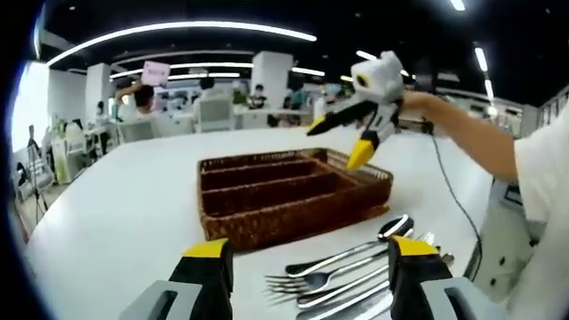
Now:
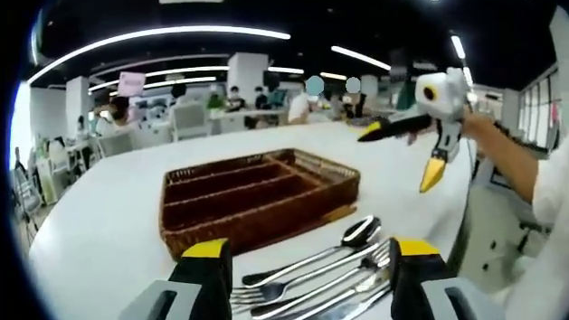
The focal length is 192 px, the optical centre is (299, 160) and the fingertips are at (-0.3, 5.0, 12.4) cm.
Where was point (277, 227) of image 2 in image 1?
[317, 220]
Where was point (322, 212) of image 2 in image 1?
[359, 210]
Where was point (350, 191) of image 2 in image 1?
[384, 191]
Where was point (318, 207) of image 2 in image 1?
[356, 204]
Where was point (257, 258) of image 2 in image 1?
[299, 248]
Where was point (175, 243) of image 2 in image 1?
[217, 230]
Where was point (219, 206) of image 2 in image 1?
[259, 196]
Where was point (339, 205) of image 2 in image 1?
[374, 204]
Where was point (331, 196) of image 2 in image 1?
[367, 195]
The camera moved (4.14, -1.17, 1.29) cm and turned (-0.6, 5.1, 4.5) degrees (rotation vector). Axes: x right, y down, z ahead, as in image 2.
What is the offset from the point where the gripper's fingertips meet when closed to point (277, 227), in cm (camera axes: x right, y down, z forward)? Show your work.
Match in image 1: (317, 220)
Lens distortion: too large to triangulate
Depth by eye ≈ 25.4 cm
Right of the camera ≈ -3.1 cm
Down from the camera ≈ 9.3 cm
From the fingertips = (right, down, depth) − fingertips = (-3.1, 9.3, 25.4) − (-0.3, 5.0, 12.4) = (-2.8, 4.3, 13.0) cm
Between the fingers? no
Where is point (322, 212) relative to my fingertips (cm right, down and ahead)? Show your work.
Match in image 1: (359, 210)
Lens distortion: too large to triangulate
Depth by eye ≈ 30.4 cm
Right of the camera ≈ 3.7 cm
Down from the camera ≈ 8.6 cm
From the fingertips = (right, down, depth) − fingertips = (3.7, 8.6, 30.4) − (-0.3, 5.0, 12.4) = (4.0, 3.6, 18.0) cm
Between the fingers? no
